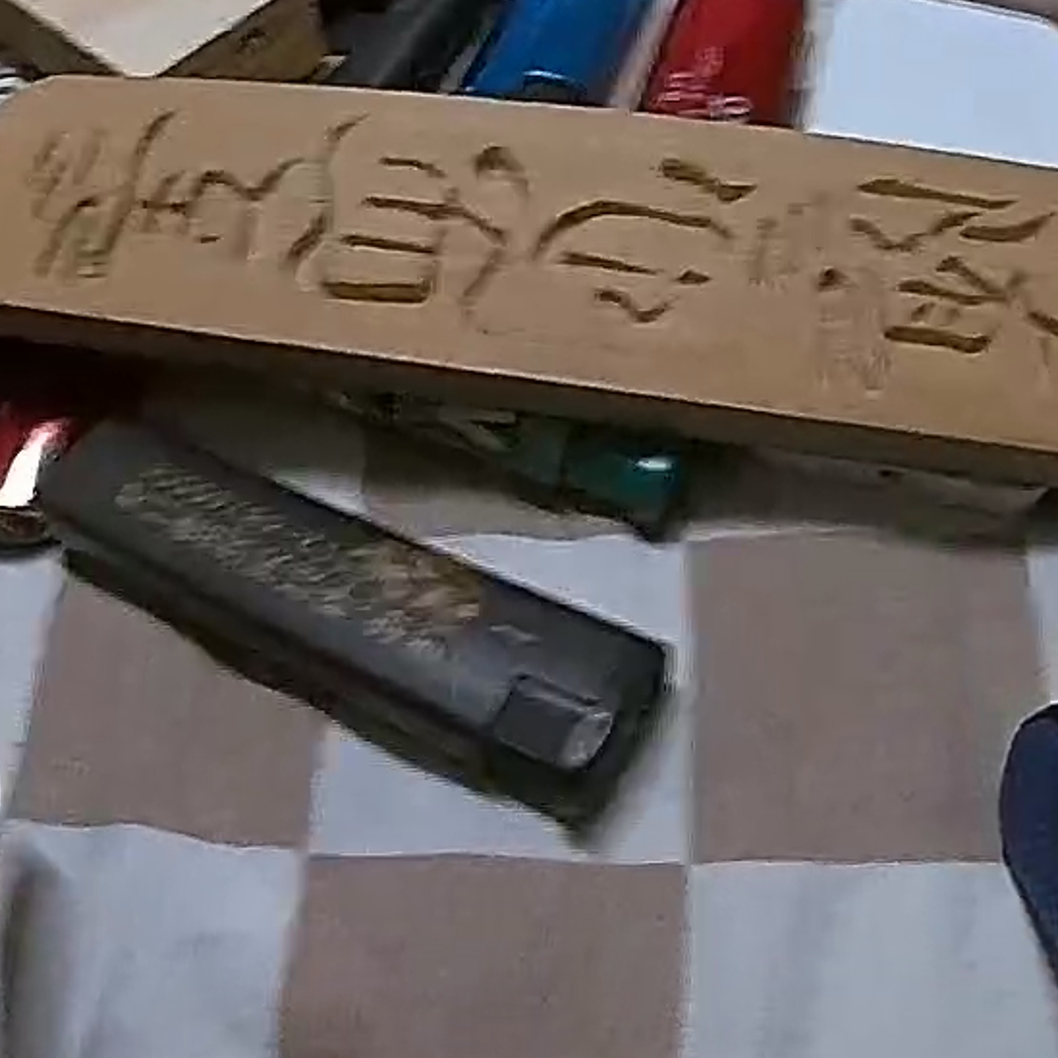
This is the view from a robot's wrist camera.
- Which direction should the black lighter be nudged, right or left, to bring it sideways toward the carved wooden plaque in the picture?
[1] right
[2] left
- [1]
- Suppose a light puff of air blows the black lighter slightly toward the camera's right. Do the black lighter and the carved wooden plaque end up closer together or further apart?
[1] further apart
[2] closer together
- [2]
